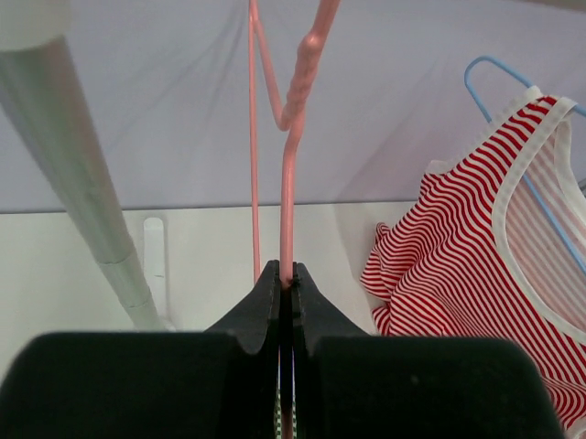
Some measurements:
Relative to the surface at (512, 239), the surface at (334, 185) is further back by 9.2 in.
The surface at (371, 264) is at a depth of 21.6 in.
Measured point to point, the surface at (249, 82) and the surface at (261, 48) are 1.7 in apart.
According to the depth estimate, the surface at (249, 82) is 14.1 in from the camera.
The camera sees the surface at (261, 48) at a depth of 12.6 in.
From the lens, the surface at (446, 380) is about 1.2 in away.
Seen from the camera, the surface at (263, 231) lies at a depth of 23.6 in.
